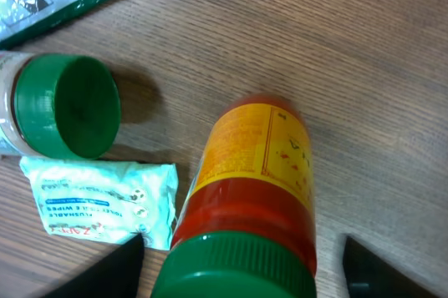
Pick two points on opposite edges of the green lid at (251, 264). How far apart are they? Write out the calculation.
Actual span ≈ 4.4 cm
Edges: (163, 264), (303, 264)
Span in the image = 303 - 163 = 140 px
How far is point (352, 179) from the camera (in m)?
0.209
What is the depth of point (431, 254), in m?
0.225
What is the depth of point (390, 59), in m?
0.175
